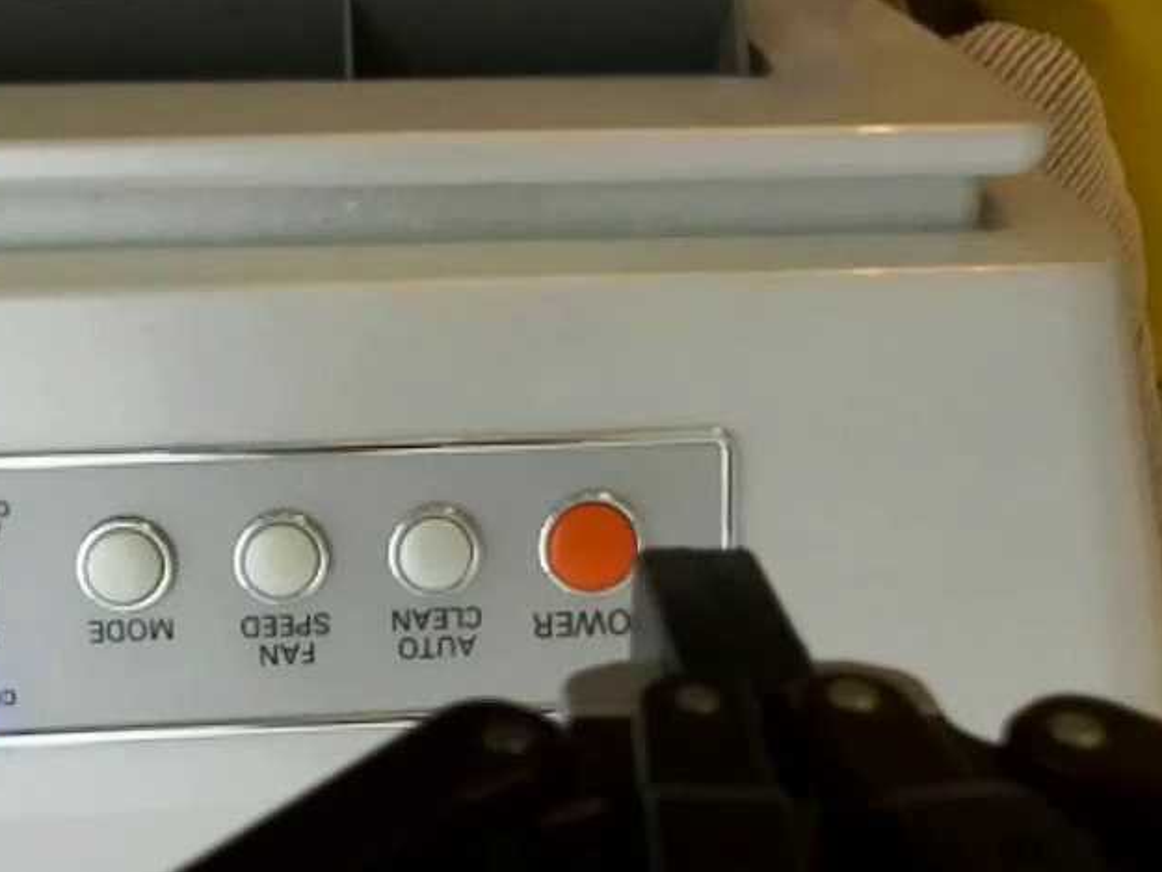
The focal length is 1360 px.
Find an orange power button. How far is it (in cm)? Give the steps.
Position in the image: (588, 536)
Edge pixels: (543, 544), (638, 544)
Apparent size = 638 - 543 = 95 px
True size ≈ 1.6 cm
Distance = focal length · true size / apparent size = 1360 · 1.6 / 95 = 22.9 cm
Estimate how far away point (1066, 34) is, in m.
0.50
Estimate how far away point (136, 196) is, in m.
0.23
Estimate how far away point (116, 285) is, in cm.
22.2
